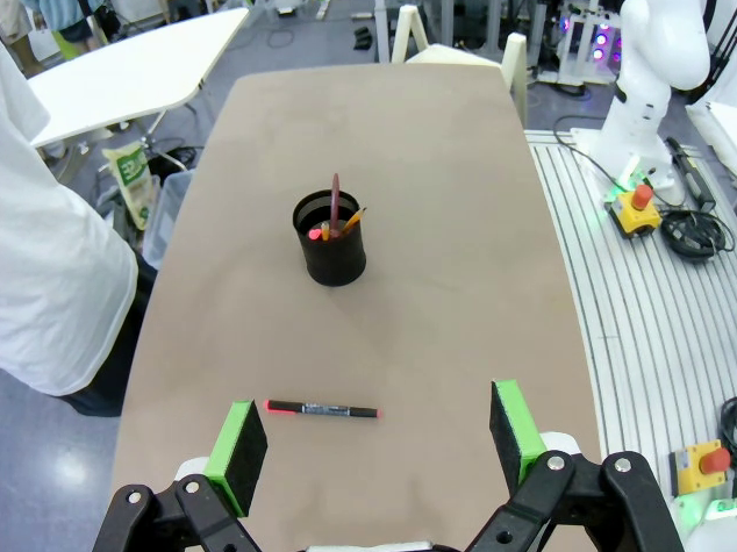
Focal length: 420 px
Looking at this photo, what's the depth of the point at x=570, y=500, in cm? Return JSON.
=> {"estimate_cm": 8.5}
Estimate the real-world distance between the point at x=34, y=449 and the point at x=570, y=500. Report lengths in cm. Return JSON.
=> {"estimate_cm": 211.0}
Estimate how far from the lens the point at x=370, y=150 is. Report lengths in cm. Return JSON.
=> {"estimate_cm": 70.6}
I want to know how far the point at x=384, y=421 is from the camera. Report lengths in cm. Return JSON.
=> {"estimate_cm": 46.0}
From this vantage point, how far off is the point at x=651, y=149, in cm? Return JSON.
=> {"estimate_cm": 71.7}
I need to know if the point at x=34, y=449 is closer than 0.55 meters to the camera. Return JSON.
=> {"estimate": false}
